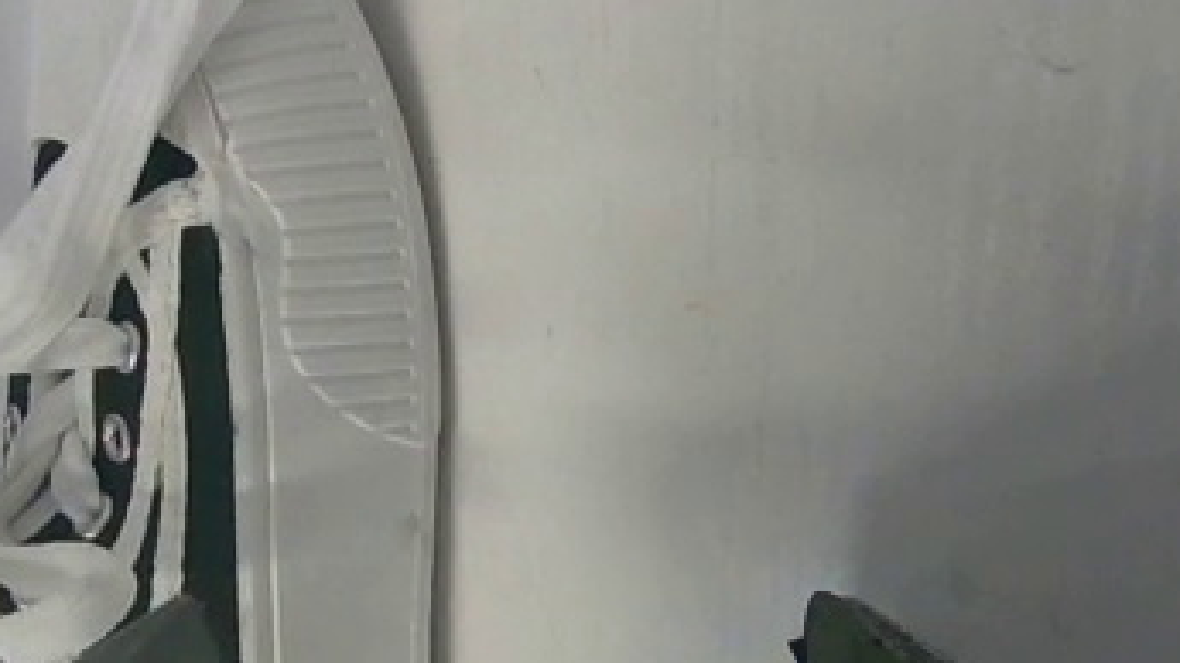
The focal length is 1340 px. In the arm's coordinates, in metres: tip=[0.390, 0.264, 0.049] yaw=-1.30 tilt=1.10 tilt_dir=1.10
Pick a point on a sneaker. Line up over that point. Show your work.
Sneaker: pixel (196, 326)
Going straight down, the gripper lands at: (741, 574)
Offset right in the picture ~ -0.078 m
Offset up in the picture ~ 0.026 m
Picture right, in the arm's axes = (cos(yaw), sin(yaw)) = (cos(-1.30), sin(-1.30)) = (0.267, -0.964)
Picture up, in the arm's axes = (-sin(yaw), cos(yaw)) = (0.964, 0.267)
Move = offset right * picture right + offset up * picture up = -0.078 * (0.267, -0.964) + 0.026 * (0.964, 0.267) = (0.004, 0.082) m
Target = tip + move = (0.390, 0.264) + (0.004, 0.082) = (0.394, 0.346) m
Distance to move = sqrt(0.004**2 + 0.082**2) = 0.082 m
Already lined up (within 0.02 m)? 0.082 >= 0.02, so no
